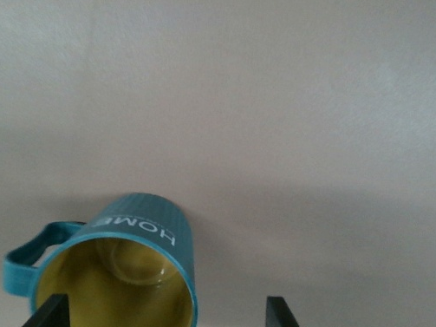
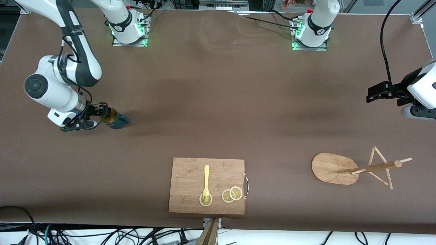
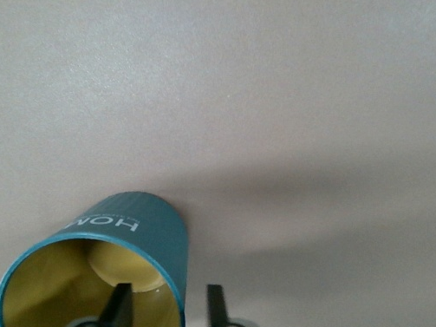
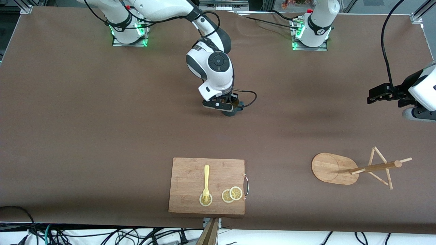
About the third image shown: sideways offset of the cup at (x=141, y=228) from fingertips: left by 15 mm
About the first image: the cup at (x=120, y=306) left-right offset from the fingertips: left by 37 mm
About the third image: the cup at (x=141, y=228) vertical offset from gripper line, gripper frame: up by 36 mm
